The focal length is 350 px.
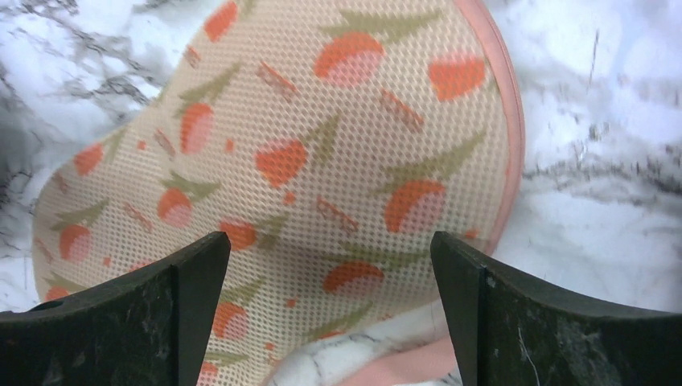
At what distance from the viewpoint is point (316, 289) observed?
165 millimetres

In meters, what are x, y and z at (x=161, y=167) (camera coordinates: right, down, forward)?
(-0.098, -0.015, 0.185)

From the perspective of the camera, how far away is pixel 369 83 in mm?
140

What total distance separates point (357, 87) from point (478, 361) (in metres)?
0.106

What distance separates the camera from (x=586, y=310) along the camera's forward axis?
0.063 m

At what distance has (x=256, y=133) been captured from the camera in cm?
15.1

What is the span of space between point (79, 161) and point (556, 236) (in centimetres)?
26.3

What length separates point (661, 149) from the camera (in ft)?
0.502

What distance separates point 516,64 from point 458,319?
0.124m

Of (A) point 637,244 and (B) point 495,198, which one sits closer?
(B) point 495,198

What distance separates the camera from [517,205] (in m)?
0.173

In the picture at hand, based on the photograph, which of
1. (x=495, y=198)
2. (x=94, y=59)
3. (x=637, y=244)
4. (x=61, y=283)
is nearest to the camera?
(x=495, y=198)

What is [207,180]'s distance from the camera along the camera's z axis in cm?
16.6

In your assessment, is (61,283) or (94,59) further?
(94,59)

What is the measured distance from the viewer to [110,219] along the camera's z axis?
0.200 metres

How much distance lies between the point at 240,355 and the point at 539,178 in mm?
178

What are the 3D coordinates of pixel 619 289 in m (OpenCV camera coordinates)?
(0.131, 0.045, 0.164)

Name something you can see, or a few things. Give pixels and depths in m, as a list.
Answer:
- pink strap [403, 366]: 0.200 m
